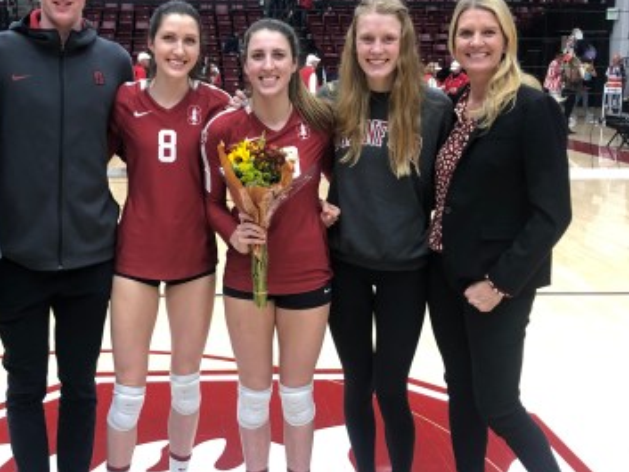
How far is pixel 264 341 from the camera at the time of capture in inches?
84.2

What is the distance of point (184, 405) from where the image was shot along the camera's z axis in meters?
2.20

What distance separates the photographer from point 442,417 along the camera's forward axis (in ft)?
10.0

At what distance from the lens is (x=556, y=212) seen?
1977 millimetres

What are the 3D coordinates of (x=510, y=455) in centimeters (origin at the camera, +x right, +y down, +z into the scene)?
(64, 72, 278)

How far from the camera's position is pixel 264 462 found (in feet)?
7.35

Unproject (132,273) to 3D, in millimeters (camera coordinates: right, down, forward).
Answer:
(-467, 96, 2059)

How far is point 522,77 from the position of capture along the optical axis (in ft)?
6.77

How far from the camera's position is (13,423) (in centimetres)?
209

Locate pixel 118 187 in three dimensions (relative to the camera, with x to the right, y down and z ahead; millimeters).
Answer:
(-1866, -457, 7607)

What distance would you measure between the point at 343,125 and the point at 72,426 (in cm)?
107

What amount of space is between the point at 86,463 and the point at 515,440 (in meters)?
1.13

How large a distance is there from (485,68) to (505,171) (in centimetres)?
27

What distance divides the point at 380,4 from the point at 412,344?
89cm

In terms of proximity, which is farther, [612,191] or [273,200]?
[612,191]

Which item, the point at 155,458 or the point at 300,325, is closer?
the point at 300,325

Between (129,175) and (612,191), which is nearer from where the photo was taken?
(129,175)

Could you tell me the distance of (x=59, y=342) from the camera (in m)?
2.08

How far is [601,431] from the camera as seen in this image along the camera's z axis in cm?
299

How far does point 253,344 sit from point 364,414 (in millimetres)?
385

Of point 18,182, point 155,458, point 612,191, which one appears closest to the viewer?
point 18,182

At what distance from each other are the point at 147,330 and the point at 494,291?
2.88 ft

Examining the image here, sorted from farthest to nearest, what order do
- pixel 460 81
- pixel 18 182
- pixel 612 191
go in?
1. pixel 460 81
2. pixel 612 191
3. pixel 18 182
